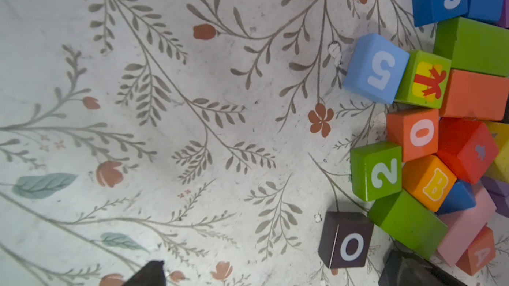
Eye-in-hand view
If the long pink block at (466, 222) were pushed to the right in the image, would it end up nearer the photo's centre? no
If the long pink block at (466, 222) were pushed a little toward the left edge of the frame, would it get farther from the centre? no
